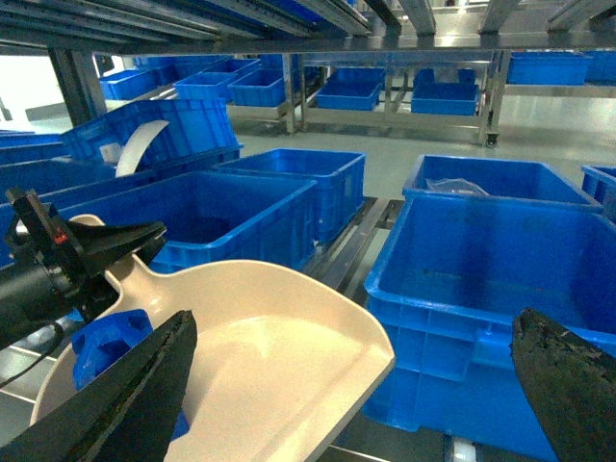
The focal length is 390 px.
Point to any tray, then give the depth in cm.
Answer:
280,347, 32 centimetres
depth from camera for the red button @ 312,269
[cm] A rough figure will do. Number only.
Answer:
Not in this picture.
